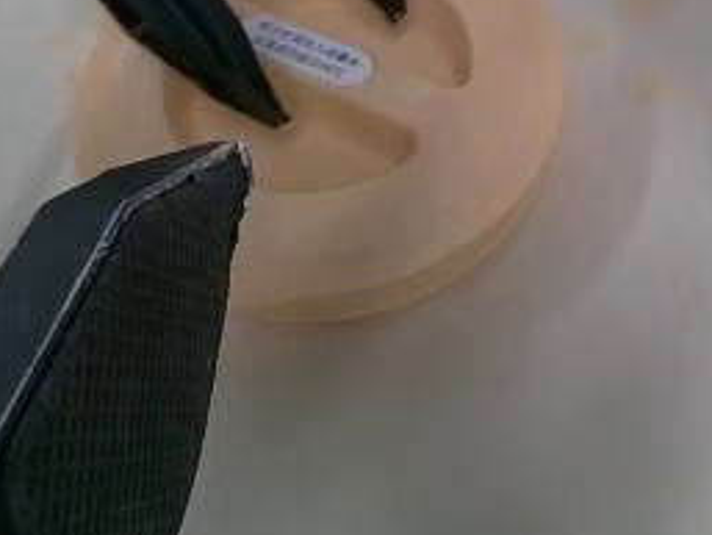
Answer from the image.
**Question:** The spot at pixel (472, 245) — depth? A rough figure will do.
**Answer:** 27 centimeters

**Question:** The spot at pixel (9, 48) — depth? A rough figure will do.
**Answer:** 32 centimeters

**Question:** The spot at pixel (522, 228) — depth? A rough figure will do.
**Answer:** 27 centimeters

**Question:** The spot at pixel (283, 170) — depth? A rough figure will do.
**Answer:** 28 centimeters

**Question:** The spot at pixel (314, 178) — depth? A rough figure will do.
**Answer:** 28 centimeters

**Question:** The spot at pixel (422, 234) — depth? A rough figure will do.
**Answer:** 27 centimeters

